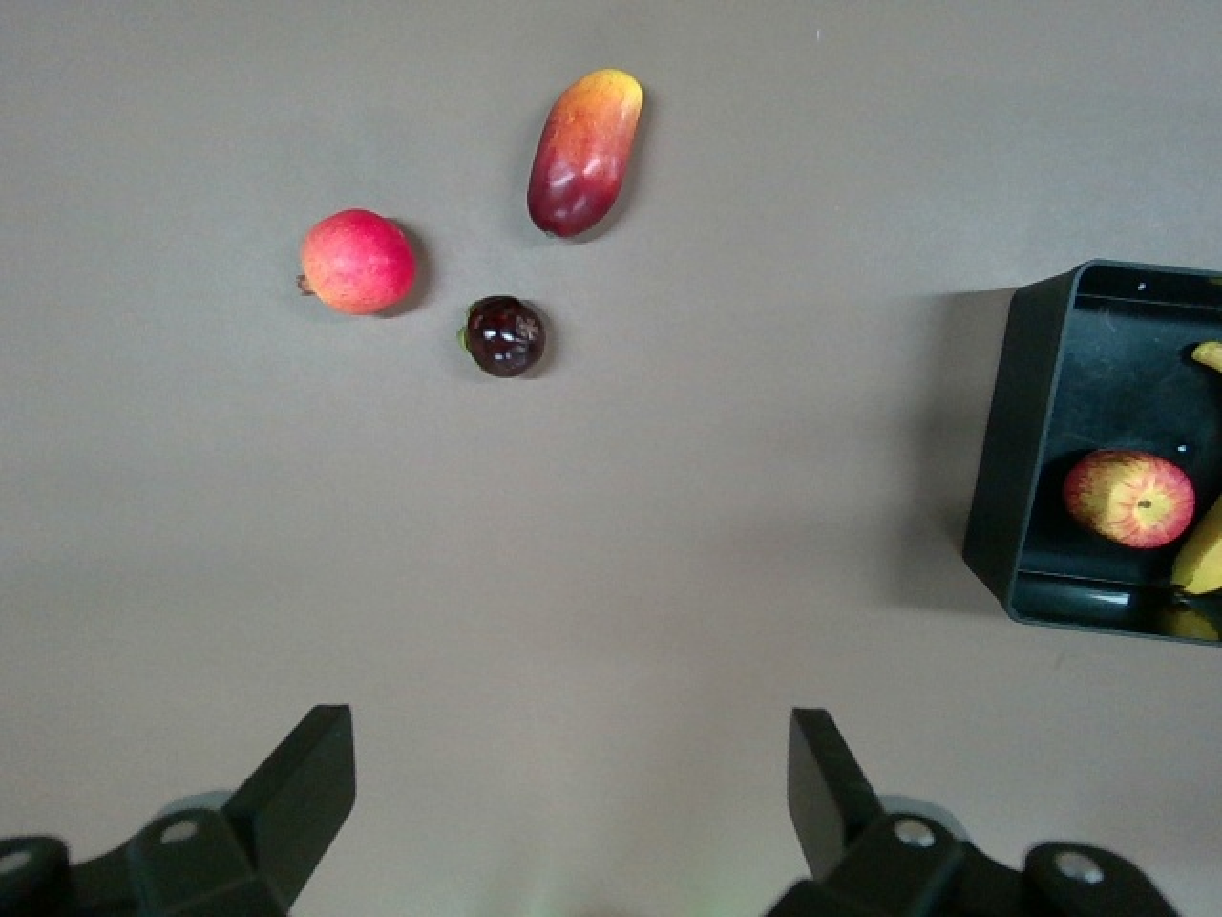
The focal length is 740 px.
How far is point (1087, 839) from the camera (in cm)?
63.4
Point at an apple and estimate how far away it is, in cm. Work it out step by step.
Pixel: (1127, 499)
Endpoints: (1115, 541), (1145, 453)
Size in pixels = sqrt((1145 - 1115)^2 + (541 - 453)^2) = 93 px
Real size: about 6.6 cm
Distance from the camera = focal length * real size / size in pixels = 740 * 6.6 / 93 = 52.5 cm
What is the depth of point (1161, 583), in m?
0.593
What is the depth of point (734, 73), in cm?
54.5
